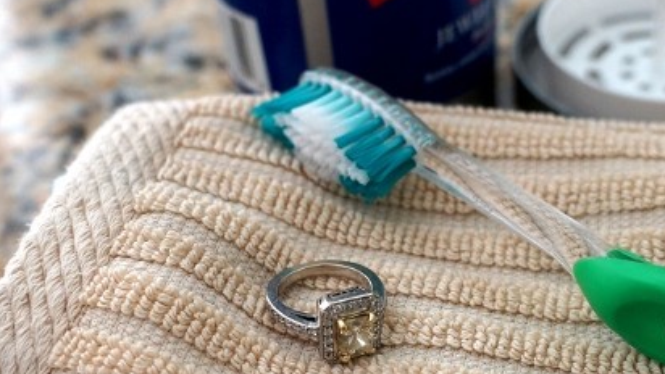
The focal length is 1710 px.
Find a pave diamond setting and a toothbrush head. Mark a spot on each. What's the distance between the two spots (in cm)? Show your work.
Pave diamond setting: at (349, 324), depth ≈ 27.6 cm
Toothbrush head: at (346, 131), depth ≈ 30.3 cm
Offset in the image plane ≈ 3.3 cm
Depth offset = 30.3 − 27.6 = 2.7 cm
Total distance = √(offset in the image plane² + depth offset²) = √(3.3² + 2.7²) = 4.3 cm
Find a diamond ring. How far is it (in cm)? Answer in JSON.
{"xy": [334, 310], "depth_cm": 27.5}
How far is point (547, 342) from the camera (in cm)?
28.1
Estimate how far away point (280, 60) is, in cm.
34.5
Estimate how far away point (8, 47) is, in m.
0.41
